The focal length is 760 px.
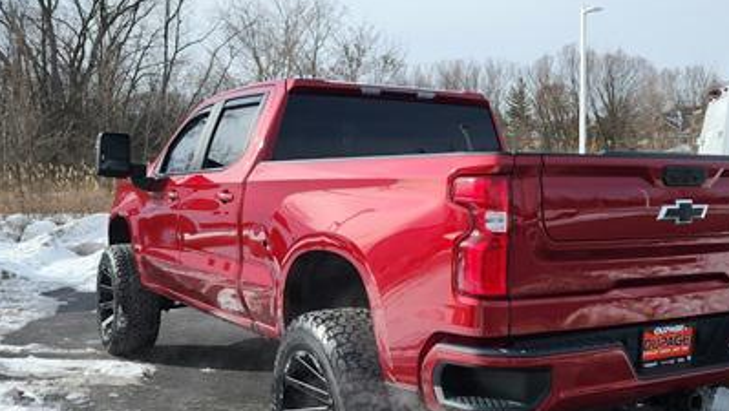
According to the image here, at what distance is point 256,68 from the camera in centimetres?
3195

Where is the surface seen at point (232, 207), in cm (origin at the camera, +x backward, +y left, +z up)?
(-422, 71, -1)

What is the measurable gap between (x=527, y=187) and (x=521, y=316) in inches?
17.0

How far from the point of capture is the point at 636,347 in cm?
267

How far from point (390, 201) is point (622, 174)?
2.83 feet

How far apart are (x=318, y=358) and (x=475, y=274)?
87cm

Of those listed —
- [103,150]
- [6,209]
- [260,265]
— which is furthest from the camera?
[6,209]

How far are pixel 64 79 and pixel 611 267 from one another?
1424 inches

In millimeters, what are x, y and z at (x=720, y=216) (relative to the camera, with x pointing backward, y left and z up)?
(-2889, -1412, -42)

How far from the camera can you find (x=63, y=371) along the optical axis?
567 centimetres

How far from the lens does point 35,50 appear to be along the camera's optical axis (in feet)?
115

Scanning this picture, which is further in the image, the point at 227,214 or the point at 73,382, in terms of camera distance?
the point at 73,382

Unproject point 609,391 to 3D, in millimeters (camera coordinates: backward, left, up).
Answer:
(-2555, -852, -649)

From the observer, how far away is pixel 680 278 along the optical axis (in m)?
2.82

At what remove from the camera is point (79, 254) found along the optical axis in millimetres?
12669

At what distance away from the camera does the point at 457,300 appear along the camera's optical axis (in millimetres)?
2509

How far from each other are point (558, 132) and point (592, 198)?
4260cm

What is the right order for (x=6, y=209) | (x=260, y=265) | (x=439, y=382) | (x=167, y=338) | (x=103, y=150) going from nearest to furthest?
(x=439, y=382)
(x=260, y=265)
(x=103, y=150)
(x=167, y=338)
(x=6, y=209)

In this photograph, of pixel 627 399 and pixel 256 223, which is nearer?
pixel 627 399

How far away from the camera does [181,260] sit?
4954mm

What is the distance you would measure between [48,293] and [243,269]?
20.5ft

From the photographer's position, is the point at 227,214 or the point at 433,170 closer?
the point at 433,170

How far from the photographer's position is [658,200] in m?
2.72
